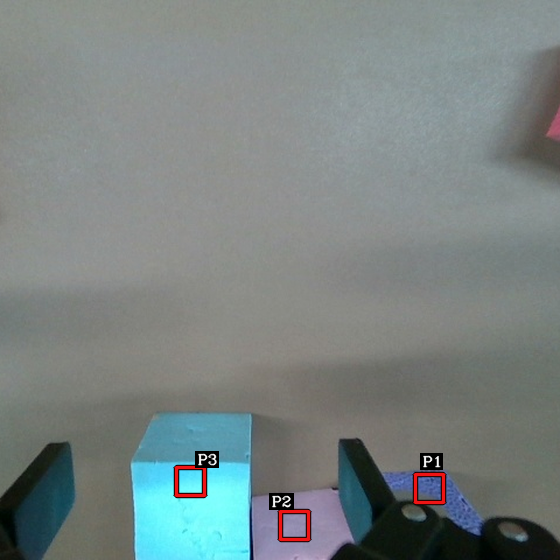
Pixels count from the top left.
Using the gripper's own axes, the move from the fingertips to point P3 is 1.2 centimeters to the left, 5.0 centimeters down and 6.2 centimeters forward.
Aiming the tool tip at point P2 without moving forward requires 4.5 centimeters to the right and 9.5 centimeters down.
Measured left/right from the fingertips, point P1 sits 13.0 centimeters to the right.
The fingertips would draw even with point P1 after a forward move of 10.1 centimeters.
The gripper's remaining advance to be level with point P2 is 8.9 centimeters.
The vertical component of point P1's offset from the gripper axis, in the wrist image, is 7.9 centimeters down.
